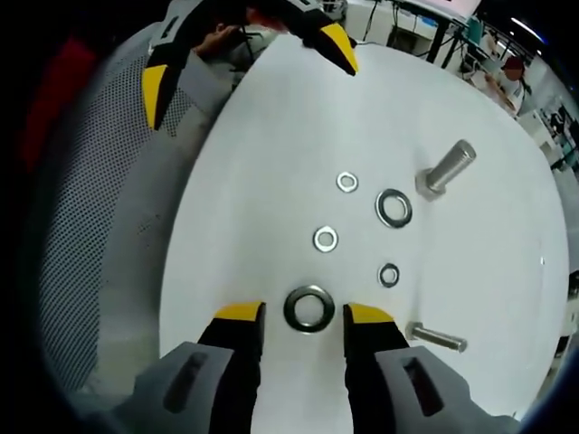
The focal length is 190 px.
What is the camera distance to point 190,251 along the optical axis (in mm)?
145

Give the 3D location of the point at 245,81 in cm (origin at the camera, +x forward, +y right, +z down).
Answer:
(21.6, -7.2, -20.1)

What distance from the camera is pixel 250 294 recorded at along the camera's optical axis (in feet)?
0.44

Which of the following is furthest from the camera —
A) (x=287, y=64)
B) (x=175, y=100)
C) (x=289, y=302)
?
(x=287, y=64)

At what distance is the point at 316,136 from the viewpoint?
17.5cm

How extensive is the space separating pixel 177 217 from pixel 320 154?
14.6 centimetres

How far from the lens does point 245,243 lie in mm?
145

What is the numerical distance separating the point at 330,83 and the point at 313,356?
301 millimetres

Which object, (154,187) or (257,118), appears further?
(257,118)

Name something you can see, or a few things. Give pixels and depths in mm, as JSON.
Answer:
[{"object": "large bolt", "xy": [444, 170], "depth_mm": 117}, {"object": "thin small bolt", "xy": [423, 337], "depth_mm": 96}]

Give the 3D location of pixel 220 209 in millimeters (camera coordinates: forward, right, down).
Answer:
(155, -65, -10)

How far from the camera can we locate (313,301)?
13.0cm

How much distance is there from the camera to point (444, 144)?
17.3 cm

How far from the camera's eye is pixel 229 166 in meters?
0.17

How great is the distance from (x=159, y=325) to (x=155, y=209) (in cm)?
11.4

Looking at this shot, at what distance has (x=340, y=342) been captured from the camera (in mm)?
119

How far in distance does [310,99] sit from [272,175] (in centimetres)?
11.5

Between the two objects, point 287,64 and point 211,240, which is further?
point 287,64
